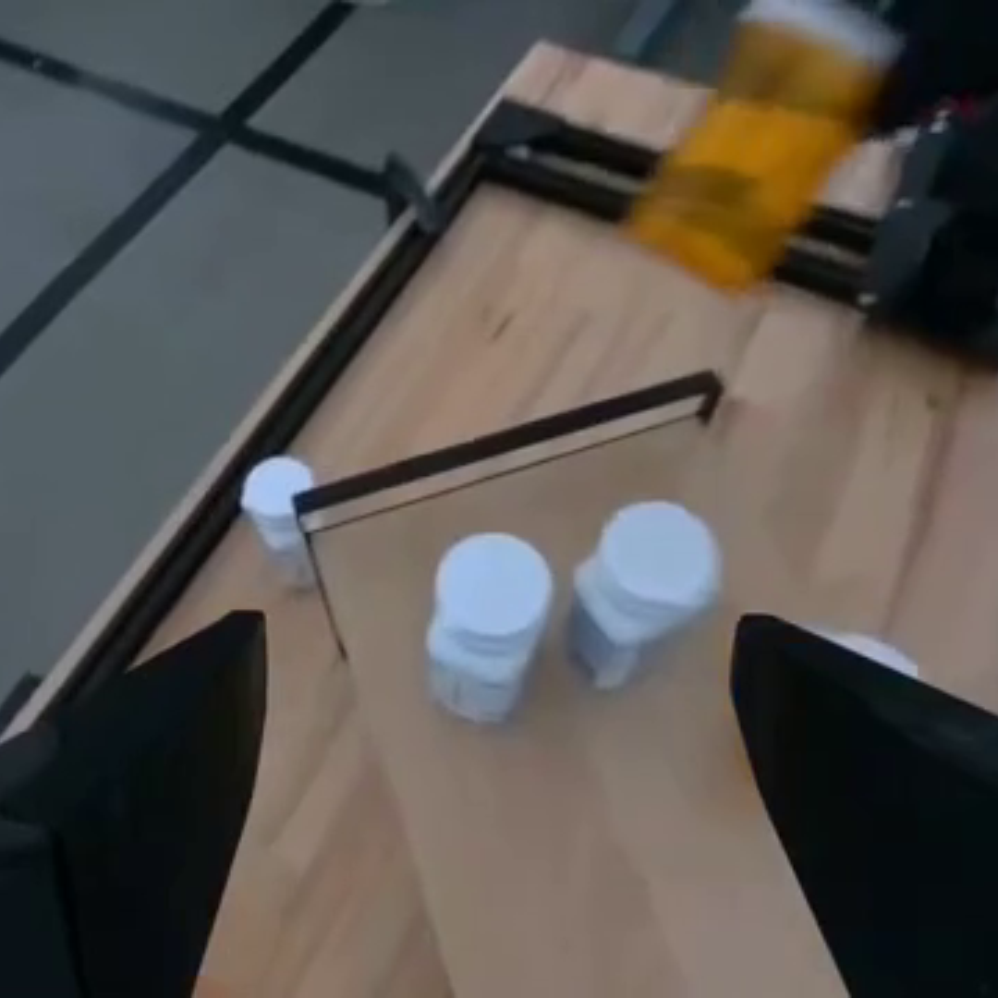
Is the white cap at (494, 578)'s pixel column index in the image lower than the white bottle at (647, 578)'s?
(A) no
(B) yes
B
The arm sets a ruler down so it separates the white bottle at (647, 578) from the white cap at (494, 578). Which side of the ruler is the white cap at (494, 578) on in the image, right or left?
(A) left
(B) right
A
